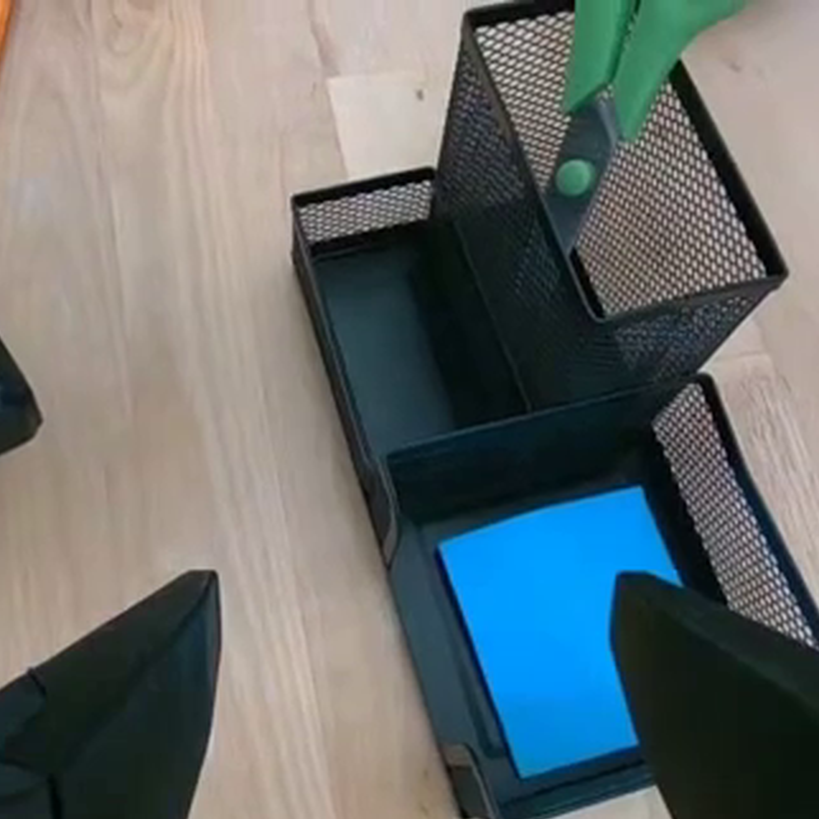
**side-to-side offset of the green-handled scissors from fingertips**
66 millimetres to the right

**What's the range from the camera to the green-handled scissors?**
231 millimetres

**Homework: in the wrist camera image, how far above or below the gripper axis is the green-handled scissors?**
67 millimetres up

